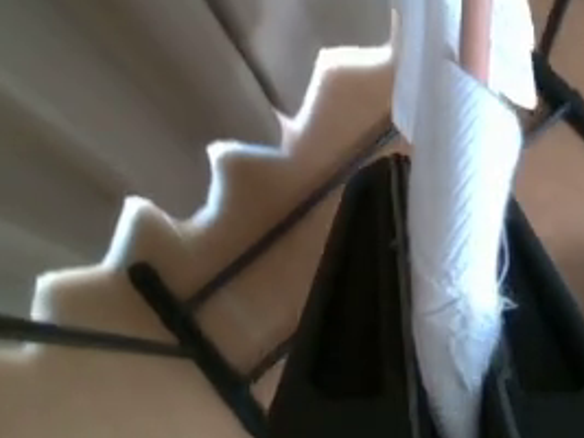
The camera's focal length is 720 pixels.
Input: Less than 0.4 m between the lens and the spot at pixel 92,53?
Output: No
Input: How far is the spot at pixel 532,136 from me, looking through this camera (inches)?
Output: 46.7 in
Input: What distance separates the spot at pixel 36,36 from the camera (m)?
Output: 0.745 m
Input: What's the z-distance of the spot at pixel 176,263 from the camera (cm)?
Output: 127.7 cm
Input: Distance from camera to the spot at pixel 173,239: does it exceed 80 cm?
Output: Yes
